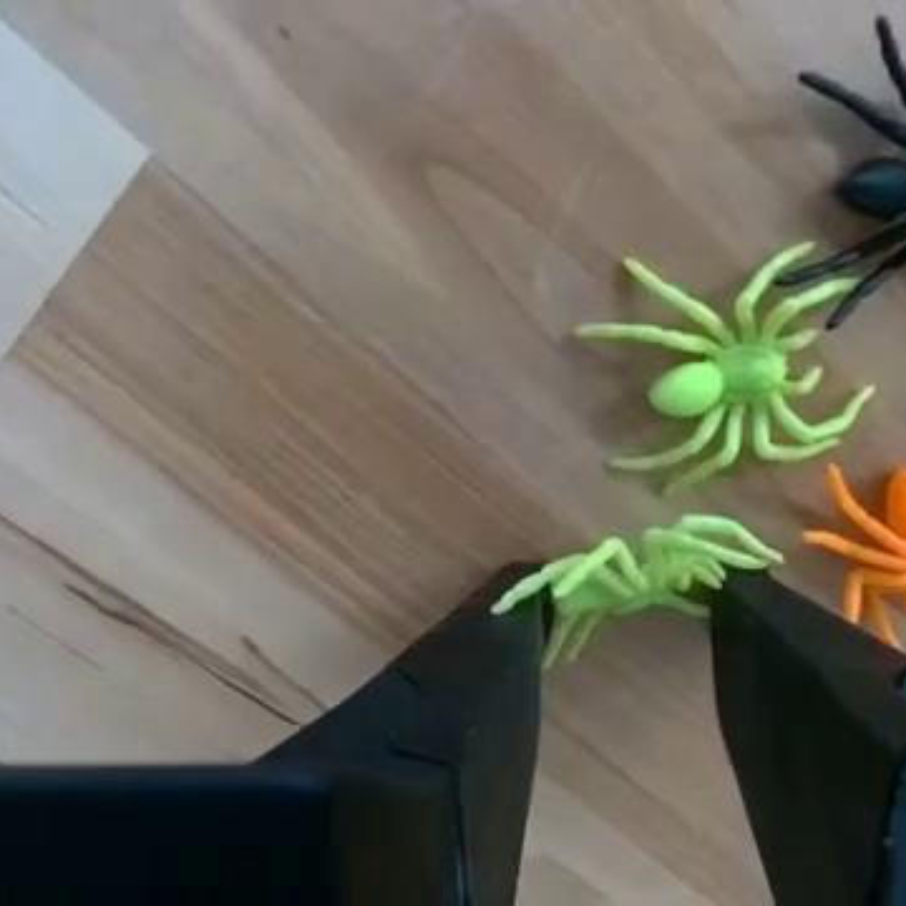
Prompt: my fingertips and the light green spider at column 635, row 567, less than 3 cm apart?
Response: Yes.

